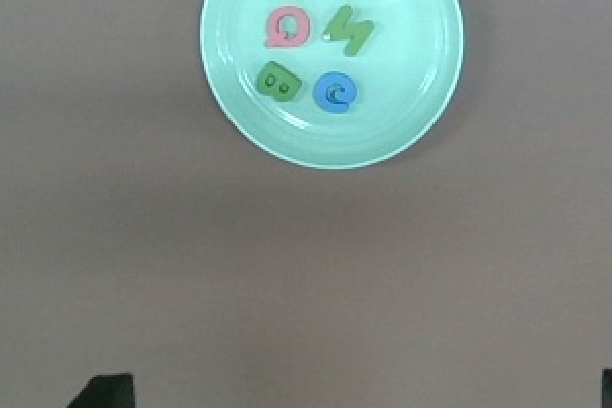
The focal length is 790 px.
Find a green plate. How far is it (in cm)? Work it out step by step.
Location: (331, 13)
Opposite edges: (200, 37), (462, 37)
Size in pixels = 462 - 200 = 262 px
True size ≈ 19.6 cm
Depth = focal length · true size / size in pixels = 790 · 19.6 / 262 = 59.1 cm
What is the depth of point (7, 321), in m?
0.665
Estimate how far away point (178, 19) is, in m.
0.617
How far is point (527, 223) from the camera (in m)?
0.637
